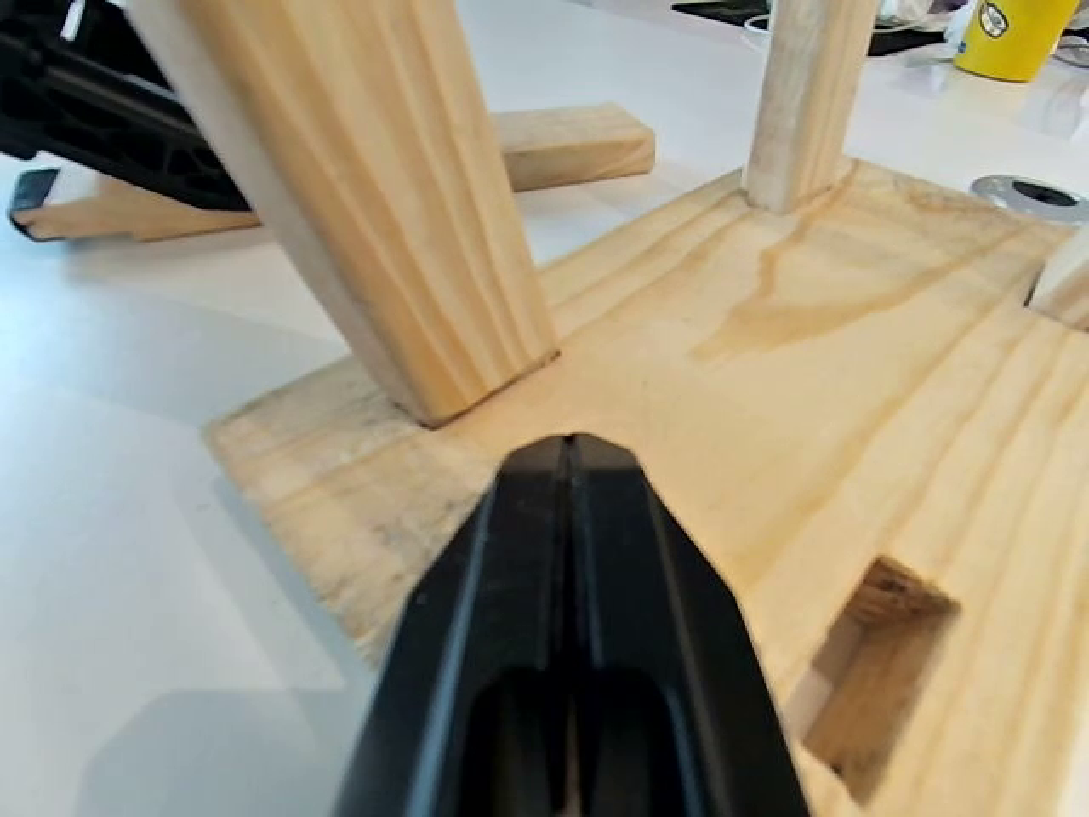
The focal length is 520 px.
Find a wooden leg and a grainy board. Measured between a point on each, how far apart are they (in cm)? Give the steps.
Wooden leg: at (361, 148), depth ≈ 8.5 cm
Grainy board: at (829, 378), depth ≈ 12.5 cm
Difference across the image ≈ 10.4 cm
Depth difference = 12.5 - 8.5 = 4.0 cm
Straight-line distance = √(difference across the image² + depth difference²) = √(10.4² + 4.0²) = 11.1 cm
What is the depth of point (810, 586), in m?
0.090
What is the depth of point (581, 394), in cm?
11.9
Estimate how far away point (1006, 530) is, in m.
0.098
